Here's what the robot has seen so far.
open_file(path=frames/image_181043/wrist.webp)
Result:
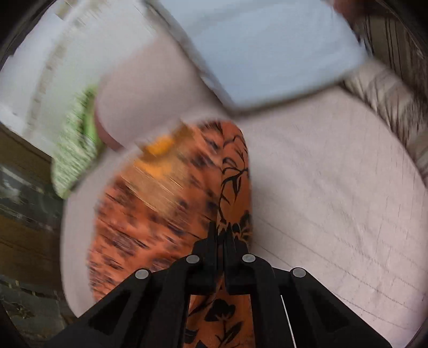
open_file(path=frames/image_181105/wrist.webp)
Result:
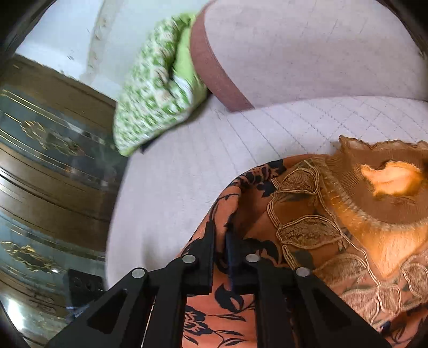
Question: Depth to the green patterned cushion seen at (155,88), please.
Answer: Around 0.295 m

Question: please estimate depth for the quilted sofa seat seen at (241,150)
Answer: Around 0.265 m

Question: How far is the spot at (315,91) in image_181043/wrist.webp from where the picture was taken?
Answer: Around 0.273 m

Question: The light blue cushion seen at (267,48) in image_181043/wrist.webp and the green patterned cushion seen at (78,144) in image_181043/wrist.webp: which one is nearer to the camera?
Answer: The light blue cushion

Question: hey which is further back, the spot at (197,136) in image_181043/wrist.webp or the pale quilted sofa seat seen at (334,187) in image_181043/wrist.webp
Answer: The spot at (197,136) in image_181043/wrist.webp

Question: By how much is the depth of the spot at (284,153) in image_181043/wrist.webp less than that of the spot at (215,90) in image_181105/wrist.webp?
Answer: 0.045 m

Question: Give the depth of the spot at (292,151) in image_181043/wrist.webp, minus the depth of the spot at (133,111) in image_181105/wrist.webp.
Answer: -0.124 m

